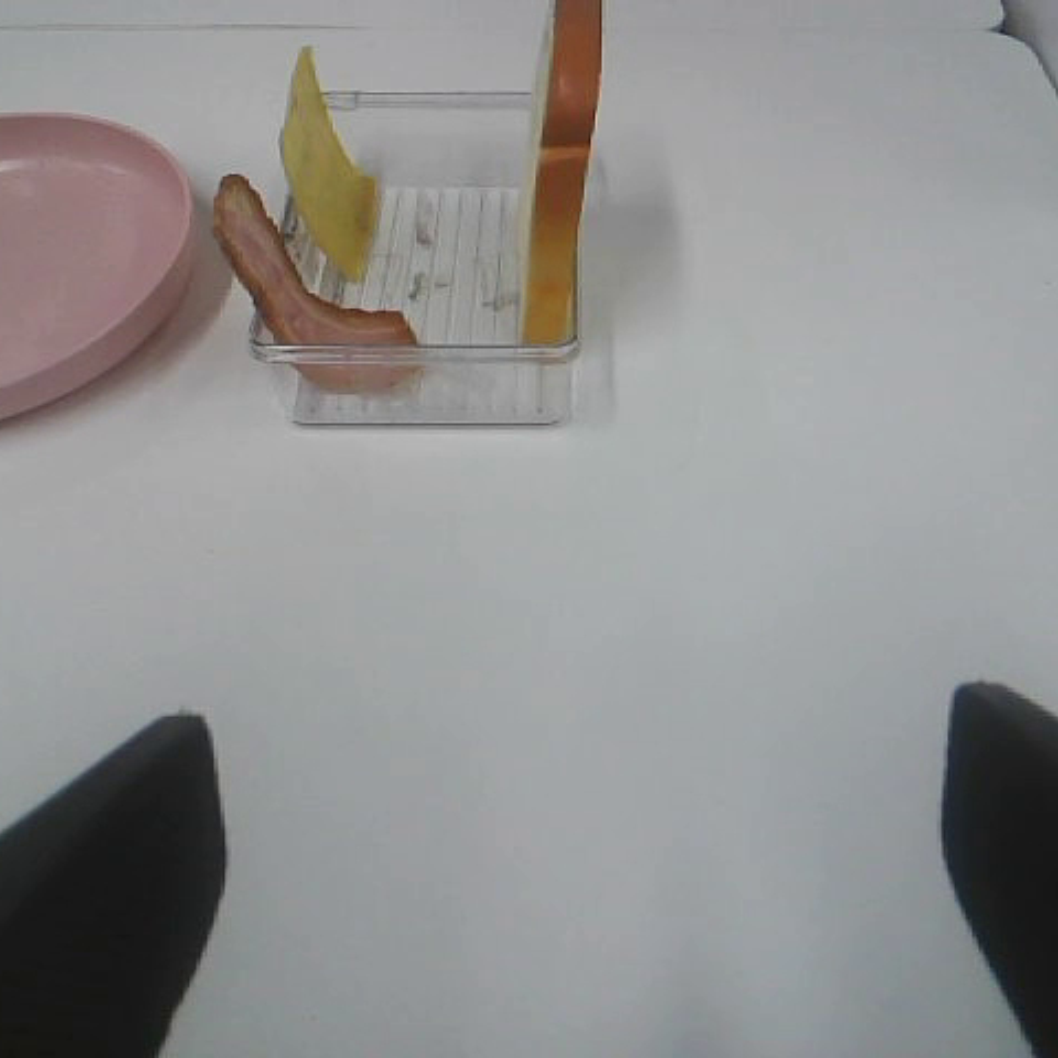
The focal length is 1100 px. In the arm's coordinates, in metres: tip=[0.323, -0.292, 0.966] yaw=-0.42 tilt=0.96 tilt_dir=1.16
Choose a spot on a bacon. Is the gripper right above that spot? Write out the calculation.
Bacon: pixel (294, 314)
Spot straight below the gripper: below the picture
Error right in the picture ≈ -0.107 m
Error up in the picture ≈ 0.271 m
Picture right, in the arm's axes = (cos(yaw), sin(yaw)) = (cos(-0.42), sin(-0.42)) = (0.913, -0.408)
Picture up, in the arm's axes = (-sin(yaw), cos(yaw)) = (0.408, 0.913)
Move = error right × picture right + error up × picture up = -0.107 × (0.913, -0.408) + 0.271 × (0.408, 0.913) = (0.013, 0.291) m
Target = tip + move = (0.323, -0.292) + (0.013, 0.291) = (0.336, -0.001) m
Length of the move = √(0.013² + 0.291²) = 0.291 m
Lined up (within 0.02 m)? 0.291 ≥ 0.02, so no
